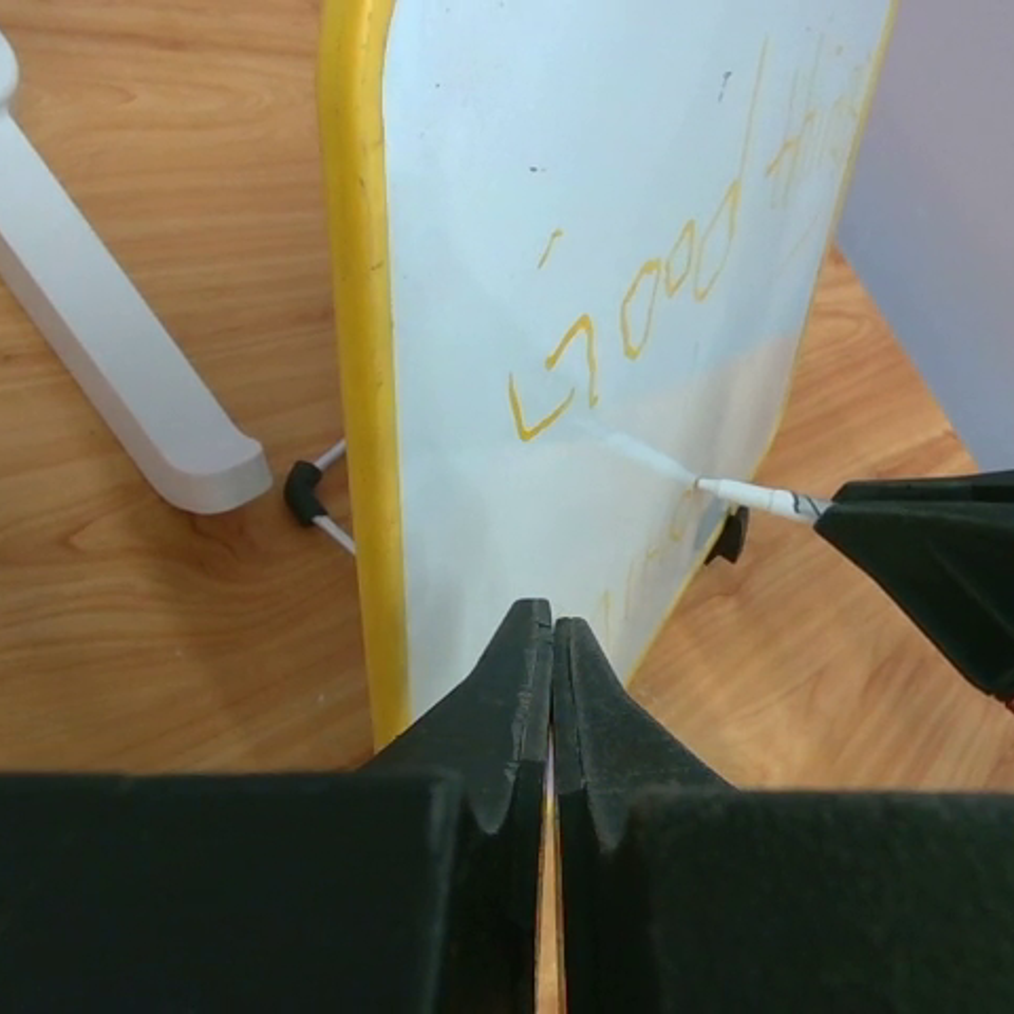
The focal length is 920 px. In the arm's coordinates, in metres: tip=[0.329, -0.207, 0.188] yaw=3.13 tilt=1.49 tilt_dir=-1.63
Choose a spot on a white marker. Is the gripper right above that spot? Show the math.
White marker: pixel (778, 501)
Going straight down, the gripper lands at: (227, 854)
Offset right in the image ≈ 0.142 m
Offset up in the image ≈ 0.126 m
Image right, in the arm's axes = (cos(yaw), sin(yaw)) = (cos(3.13), sin(3.13)) = (-1.000, 0.012)
Image up, in the arm's axes = (-sin(yaw), cos(yaw)) = (-0.012, -1.000)
Move = offset right · image right + offset up · image up = 0.142 · (-1.000, 0.012) + 0.126 · (-0.012, -1.000) = (-0.144, -0.124) m
Target = tip + move = (0.329, -0.207) + (-0.144, -0.124) = (0.185, -0.331) m
Distance to move = √((-0.144)² + (-0.124)²) = 0.190 m
Lined up (within 0.02 m)? 0.190 ≥ 0.02, so no
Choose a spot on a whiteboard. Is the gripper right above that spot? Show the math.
Whiteboard: pixel (622, 138)
Going straight down, the gripper lands at: (227, 854)
Offset right in the image ≈ -0.011 m (measured in the arm's xy plane; from this camera angle, the point appears right of the landing spot)
Offset up in the image ≈ 0.081 m
Image right, in the arm's axes = (cos(yaw), sin(yaw)) = (cos(3.13), sin(3.13)) = (-1.000, 0.012)
Image up, in the arm's axes = (-sin(yaw), cos(yaw)) = (-0.012, -1.000)
Move = offset right · image right + offset up · image up = -0.011 · (-1.000, 0.012) + 0.081 · (-0.012, -1.000) = (0.010, -0.081) m
Target = tip + move = (0.329, -0.207) + (0.010, -0.081) = (0.339, -0.288) m
Distance to move = √(0.010² + (-0.081)²) = 0.082 m
Lined up (within 0.02 m)? 0.082 ≥ 0.02, so no
